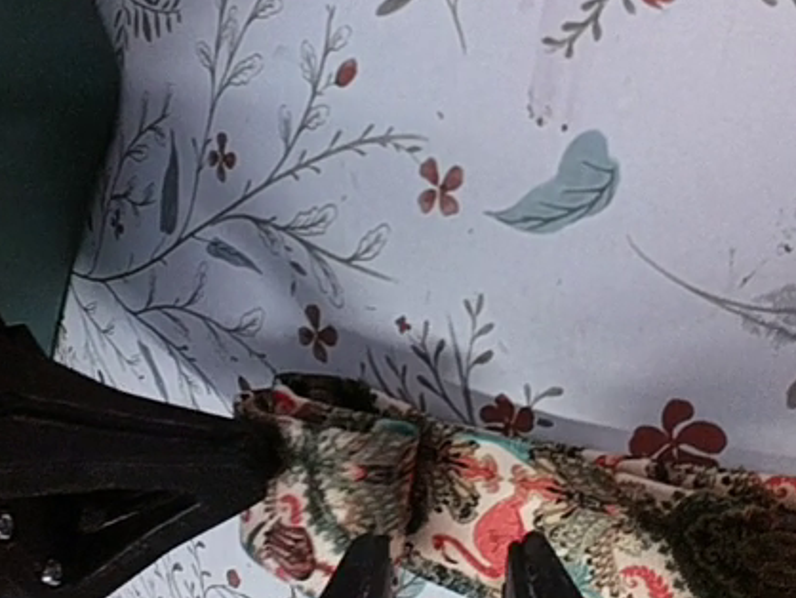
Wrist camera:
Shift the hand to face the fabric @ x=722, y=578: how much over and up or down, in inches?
1.8 inches to the right, 0.1 inches down
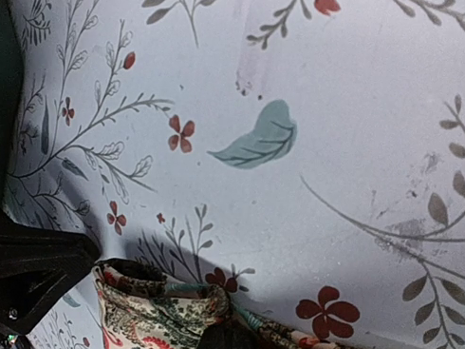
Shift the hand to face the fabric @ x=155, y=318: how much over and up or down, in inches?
0.9 inches to the left, 0.2 inches up
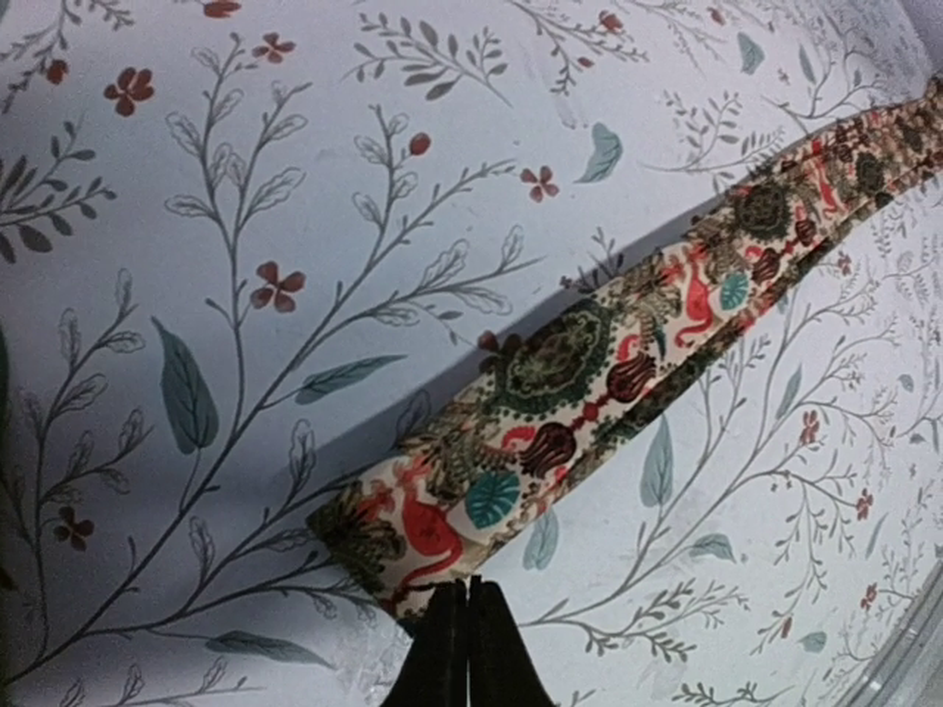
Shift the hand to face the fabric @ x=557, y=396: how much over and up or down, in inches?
0.9 inches to the right, 0.7 inches up
